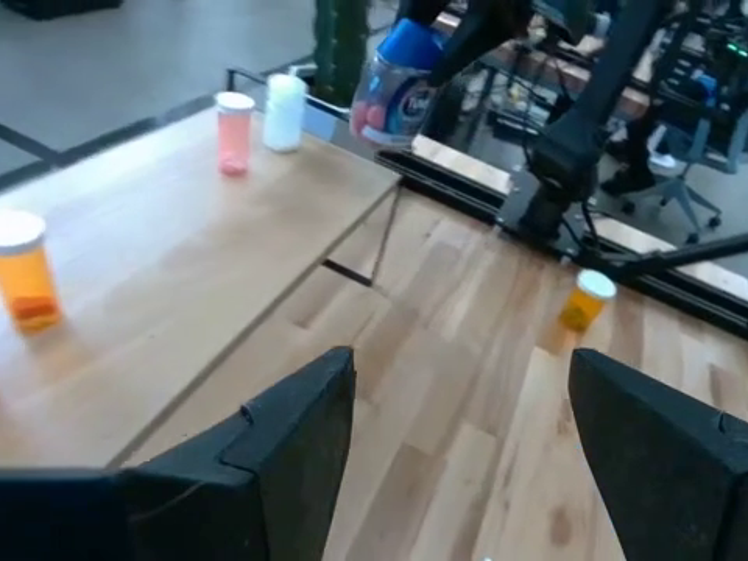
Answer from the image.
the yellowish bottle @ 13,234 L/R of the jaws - left
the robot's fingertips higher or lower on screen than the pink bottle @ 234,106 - lower
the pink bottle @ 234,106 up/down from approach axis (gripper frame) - up: 52 millimetres
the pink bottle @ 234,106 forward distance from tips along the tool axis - 314 millimetres
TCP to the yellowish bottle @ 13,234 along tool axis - 135 millimetres
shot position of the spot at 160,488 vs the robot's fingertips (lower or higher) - lower
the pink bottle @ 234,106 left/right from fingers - left: 160 millimetres
